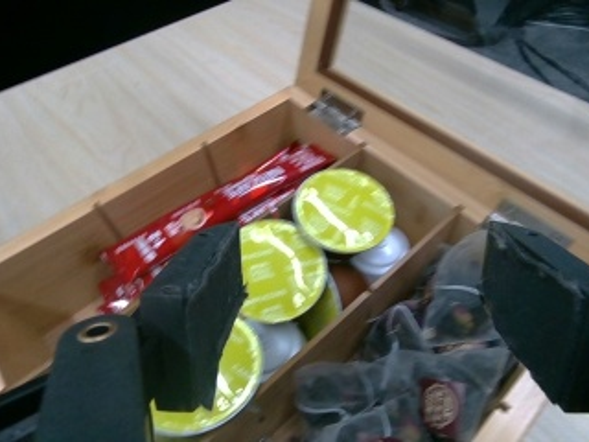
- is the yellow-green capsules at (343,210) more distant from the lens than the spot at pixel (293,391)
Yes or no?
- yes
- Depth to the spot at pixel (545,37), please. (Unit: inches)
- around 61.3in
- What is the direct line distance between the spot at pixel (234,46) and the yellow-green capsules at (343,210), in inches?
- around 13.1in
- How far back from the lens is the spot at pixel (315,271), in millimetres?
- around 199mm
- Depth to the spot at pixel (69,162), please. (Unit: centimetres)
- around 36.5cm
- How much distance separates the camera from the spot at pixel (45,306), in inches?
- around 9.6in
